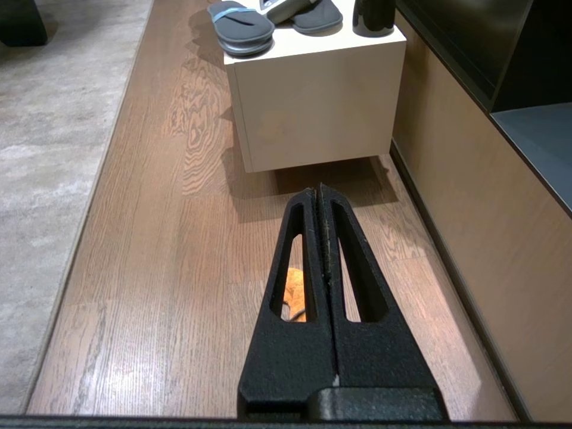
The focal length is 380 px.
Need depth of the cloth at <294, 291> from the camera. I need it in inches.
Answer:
32.0 inches
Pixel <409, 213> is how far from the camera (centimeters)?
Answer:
99.6 centimeters
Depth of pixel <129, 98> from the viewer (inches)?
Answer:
58.0 inches
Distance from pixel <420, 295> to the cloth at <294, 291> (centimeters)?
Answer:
27.7 centimeters
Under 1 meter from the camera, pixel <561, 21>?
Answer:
Yes
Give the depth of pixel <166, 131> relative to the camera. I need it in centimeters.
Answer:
131.1 centimeters
